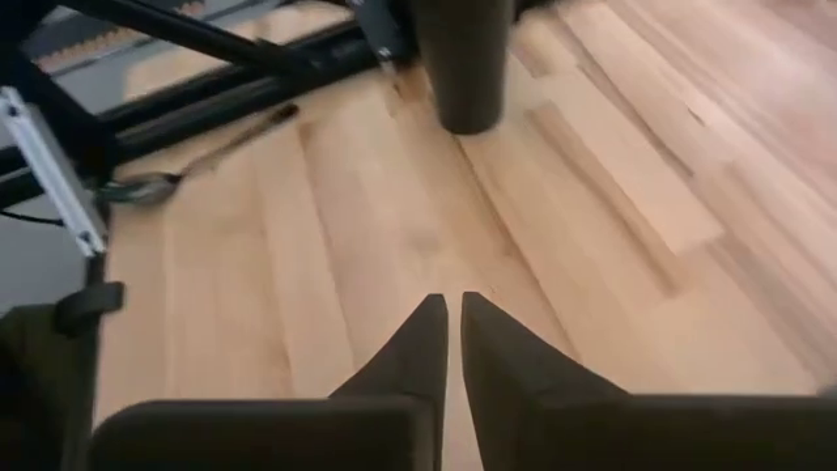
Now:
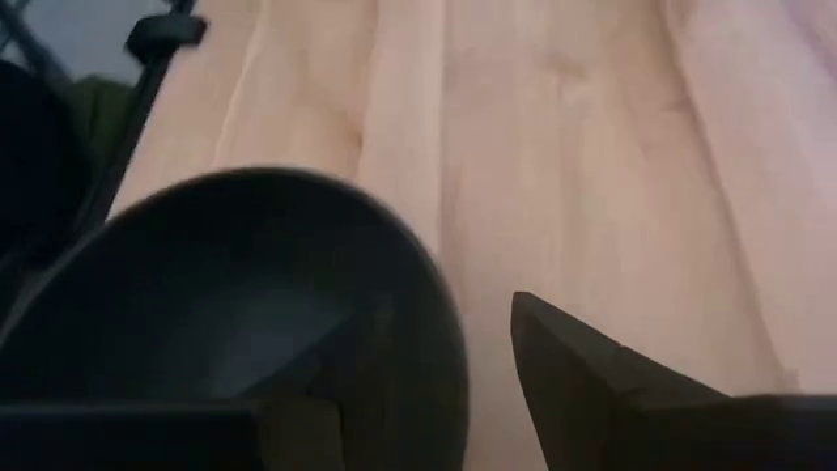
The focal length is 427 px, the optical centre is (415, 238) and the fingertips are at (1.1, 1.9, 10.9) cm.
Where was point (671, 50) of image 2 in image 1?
[494, 210]
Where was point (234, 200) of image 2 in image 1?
out of view
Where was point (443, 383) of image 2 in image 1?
out of view
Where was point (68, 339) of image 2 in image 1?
out of view
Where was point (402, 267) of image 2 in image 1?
out of view
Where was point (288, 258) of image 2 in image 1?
out of view
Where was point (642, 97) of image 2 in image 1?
[483, 253]
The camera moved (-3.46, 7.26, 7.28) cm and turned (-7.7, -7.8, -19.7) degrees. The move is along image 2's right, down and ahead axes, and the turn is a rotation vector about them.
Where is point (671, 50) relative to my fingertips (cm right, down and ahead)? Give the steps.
Same point in image 1: (494, 210)
Lens distortion: small
Corrected for the turn = (494, 210) rotated by (7.7, 7.8, 19.7) degrees = (572, 191)
Parallax in y = 191 - 50 = 141 px
Pixels from centre = 191 - 238 = -47 px
Depth = (focal length · move down - pixels from centre · move ahead) / parallax = (427 · 7.26 - (-47) · 7.28) / 141 = (3100.02 - (-342.16)) / 141 = 3442.18 / 141 = 24.4 cm
Right of the camera ≈ 14.8 cm
Down from the camera ≈ -10.9 cm
Offset = (right, down, depth) - fingertips = (14.8, -10.9, 24.4) - (1.1, 1.9, 10.9) = (13.7, -12.8, 13.5) cm
Between the fingers? no
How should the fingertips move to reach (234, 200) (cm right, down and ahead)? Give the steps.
Same point in image 1: out of view, so can't triangulate
Estimated depth ≈ 16.0 cm
Right of the camera = (x - centre x) · depth / focal length = (234 - 415) · 16.0 / 427 = -6.8 cm
Down from the camera = (y - centre y) · depth / focal length = (200 - 238) · 16.0 / 427 = -1.4 cm
Offset = (right, down, depth) - fingertips = (-6.8, -1.4, 16.0) - (1.1, 1.9, 10.9) = (-7.9, -3.3, 5.1) cm
Between the fingers? no
